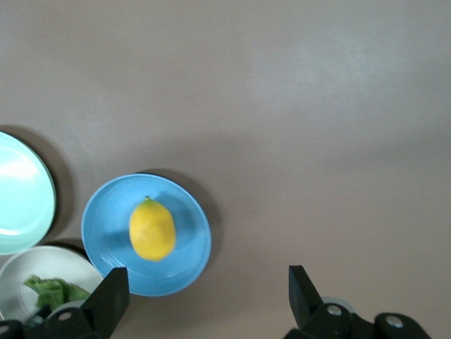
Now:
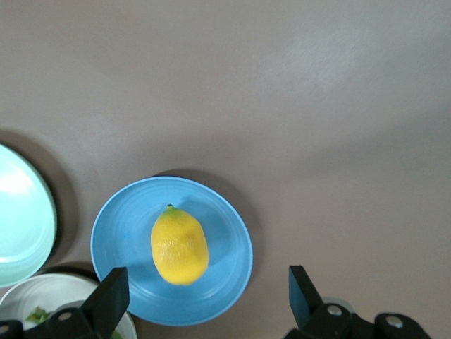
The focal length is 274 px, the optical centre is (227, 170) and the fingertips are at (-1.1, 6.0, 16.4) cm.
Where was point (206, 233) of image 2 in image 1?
[176, 222]
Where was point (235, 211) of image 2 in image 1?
[199, 206]
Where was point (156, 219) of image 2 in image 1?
[135, 207]
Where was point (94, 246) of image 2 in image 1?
[84, 226]
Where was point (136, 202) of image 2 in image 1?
[121, 193]
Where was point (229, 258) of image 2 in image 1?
[192, 243]
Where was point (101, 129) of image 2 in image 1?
[98, 132]
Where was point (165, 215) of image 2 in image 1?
[143, 204]
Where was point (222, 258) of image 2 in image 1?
[187, 243]
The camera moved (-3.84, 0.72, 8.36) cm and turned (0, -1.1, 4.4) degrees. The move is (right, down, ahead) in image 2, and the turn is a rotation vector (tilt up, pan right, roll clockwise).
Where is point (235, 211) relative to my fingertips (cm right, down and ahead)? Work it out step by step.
Same point in image 1: (199, 206)
Lens distortion: small
Without the rotation = (199, 206) rotated by (0, 1.1, -4.4) degrees = (207, 208)
Parallax in x = 207 - 235 = -28 px
Pixels from centre = 207 - 227 = -20 px
Depth = (focal length × move right - pixels from centre × move ahead) / parallax = (274 × (-3.84) - (-20) × 8.36) / (-28) = (-1052.16 - (-167.2)) / (-28) = -884.96 / (-28) = 31.6 cm
Right of the camera = (x - centre x) × depth / focal length = (235 - 227) × 31.6 / 274 = 0.9 cm
Down from the camera = (y - centre y) × depth / focal length = (211 - 170) × 31.6 / 274 = 4.7 cm
Offset = (right, down, depth) - fingertips = (0.9, 4.7, 31.6) - (-1.1, 6.0, 16.4) = (2.0, -1.3, 15.2) cm
Between the fingers? no
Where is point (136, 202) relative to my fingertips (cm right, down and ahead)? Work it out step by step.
Same point in image 1: (121, 193)
Lens distortion: small
Without the rotation = (121, 193) rotated by (0, 1.1, -4.4) degrees = (129, 201)
Parallax in x = 129 - 136 = -7 px, too small to triangulate
Estimated depth ≈ 32.6 cm
Right of the camera = (x - centre x) × depth / focal length = (136 - 227) × 32.6 / 274 = -10.8 cm
Down from the camera = (y - centre y) × depth / focal length = (202 - 170) × 32.6 / 274 = 3.8 cm
Offset = (right, down, depth) - fingertips = (-10.8, 3.8, 32.6) - (-1.1, 6.0, 16.4) = (-9.7, -2.2, 16.2) cm
Between the fingers? no
